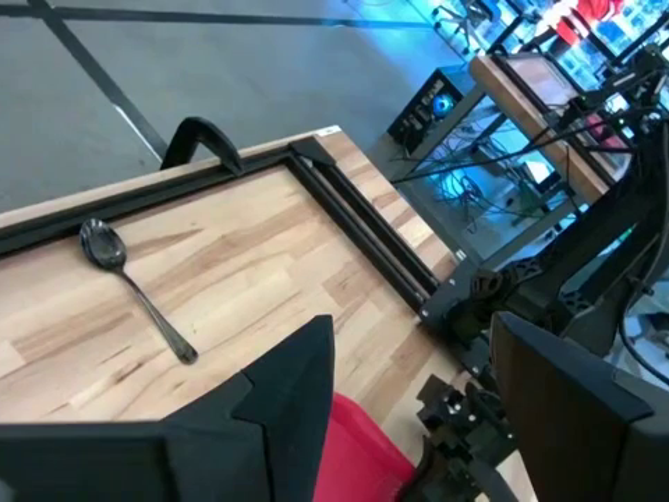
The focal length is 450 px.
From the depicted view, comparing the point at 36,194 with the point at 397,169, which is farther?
the point at 397,169

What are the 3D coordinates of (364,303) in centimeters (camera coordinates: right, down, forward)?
(4.2, 7.2, 62.3)

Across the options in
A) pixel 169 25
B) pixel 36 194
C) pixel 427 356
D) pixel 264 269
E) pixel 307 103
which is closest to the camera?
pixel 264 269

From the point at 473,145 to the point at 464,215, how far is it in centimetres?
52.5

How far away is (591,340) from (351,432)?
274mm

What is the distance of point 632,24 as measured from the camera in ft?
12.410

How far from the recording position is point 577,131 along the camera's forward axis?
1692 mm

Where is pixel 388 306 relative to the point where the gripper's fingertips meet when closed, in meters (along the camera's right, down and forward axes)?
(0.059, 0.059, 0.536)

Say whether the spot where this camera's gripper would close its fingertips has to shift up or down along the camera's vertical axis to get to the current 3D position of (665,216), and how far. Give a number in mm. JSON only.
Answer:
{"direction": "up", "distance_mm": 54}

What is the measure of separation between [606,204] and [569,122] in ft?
4.580

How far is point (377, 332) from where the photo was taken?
0.602 m

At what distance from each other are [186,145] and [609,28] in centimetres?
464.2

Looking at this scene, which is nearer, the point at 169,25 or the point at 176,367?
the point at 176,367

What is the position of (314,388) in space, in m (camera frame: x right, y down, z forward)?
(-0.004, 0.025, 0.082)

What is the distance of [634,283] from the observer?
43.4 cm

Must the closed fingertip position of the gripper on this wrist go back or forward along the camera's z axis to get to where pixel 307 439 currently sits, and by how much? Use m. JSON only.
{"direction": "back", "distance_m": 0.030}

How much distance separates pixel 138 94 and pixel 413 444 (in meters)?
1.814

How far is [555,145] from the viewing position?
1.628 m

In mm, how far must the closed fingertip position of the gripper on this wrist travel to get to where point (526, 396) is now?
32

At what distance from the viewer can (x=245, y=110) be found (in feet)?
7.133

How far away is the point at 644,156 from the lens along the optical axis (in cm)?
46.4

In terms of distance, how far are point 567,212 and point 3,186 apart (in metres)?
1.955

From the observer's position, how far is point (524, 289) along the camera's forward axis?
1.797 feet

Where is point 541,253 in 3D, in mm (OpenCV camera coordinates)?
(265, 3, 559)

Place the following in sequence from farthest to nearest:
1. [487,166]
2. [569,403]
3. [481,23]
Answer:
[481,23]
[487,166]
[569,403]

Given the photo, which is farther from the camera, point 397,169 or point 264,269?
point 397,169

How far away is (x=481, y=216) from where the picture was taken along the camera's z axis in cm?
261.7
